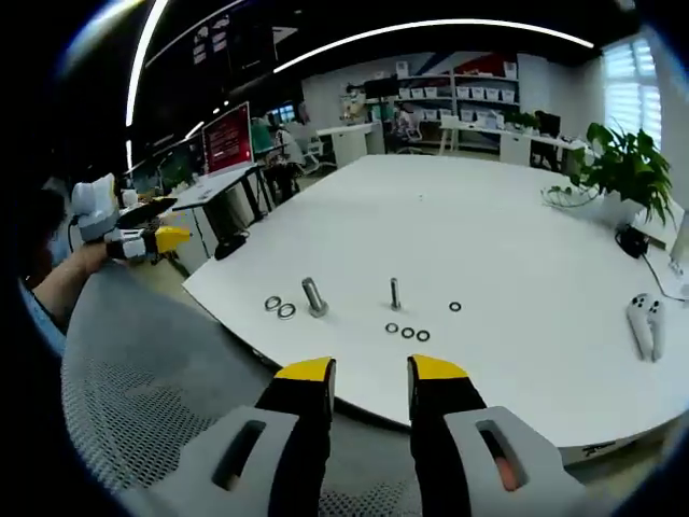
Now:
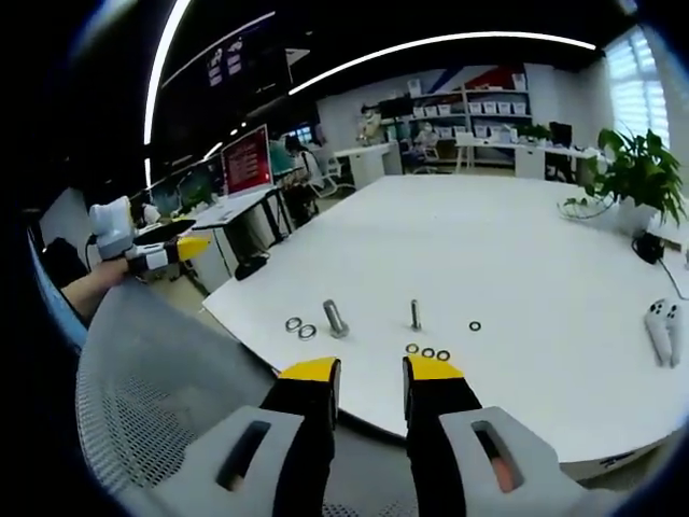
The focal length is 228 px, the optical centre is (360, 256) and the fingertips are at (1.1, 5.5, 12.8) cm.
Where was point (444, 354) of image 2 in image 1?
[424, 334]
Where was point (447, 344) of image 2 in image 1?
[427, 323]
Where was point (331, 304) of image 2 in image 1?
[310, 282]
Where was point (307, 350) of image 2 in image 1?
[287, 329]
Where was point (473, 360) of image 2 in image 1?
[453, 340]
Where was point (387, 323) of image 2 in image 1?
[366, 302]
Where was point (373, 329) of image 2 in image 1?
[353, 307]
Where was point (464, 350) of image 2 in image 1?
[444, 330]
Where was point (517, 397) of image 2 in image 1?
[498, 380]
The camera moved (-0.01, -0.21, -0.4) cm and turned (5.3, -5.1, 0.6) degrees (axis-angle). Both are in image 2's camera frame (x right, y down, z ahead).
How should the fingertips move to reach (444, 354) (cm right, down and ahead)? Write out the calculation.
Match in image 1: (424, 334)
Lens distortion: too large to triangulate
Depth by eye ≈ 28.5 cm
Right of the camera ≈ 11.8 cm
Down from the camera ≈ 13.8 cm
Offset = (right, down, depth) - fingertips = (11.8, 13.8, 28.5) - (1.1, 5.5, 12.8) = (10.7, 8.3, 15.7) cm
Would closing now pinch that exact spot? no
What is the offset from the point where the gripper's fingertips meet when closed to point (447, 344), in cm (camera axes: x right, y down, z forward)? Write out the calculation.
Match in image 1: (427, 323)
Lens distortion: small
With the camera's turn undone = (427, 323) rotated by (-5.3, 5.1, -0.6) degrees = (453, 348)
Disparity in x = 453 - 447 = 6 px, too small to triangulate
Depth by eye ≈ 30.0 cm
Right of the camera ≈ 12.7 cm
Down from the camera ≈ 12.8 cm
Offset = (right, down, depth) - fingertips = (12.7, 12.8, 30.0) - (1.1, 5.5, 12.8) = (11.6, 7.3, 17.2) cm
Would closing now pinch that exact spot? no
